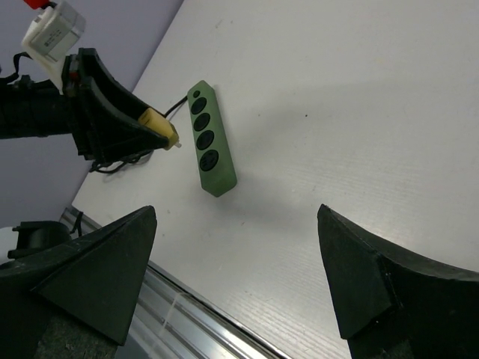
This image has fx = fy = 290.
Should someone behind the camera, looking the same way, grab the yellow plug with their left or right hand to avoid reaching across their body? Left.
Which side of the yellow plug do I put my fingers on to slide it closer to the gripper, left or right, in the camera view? Left.
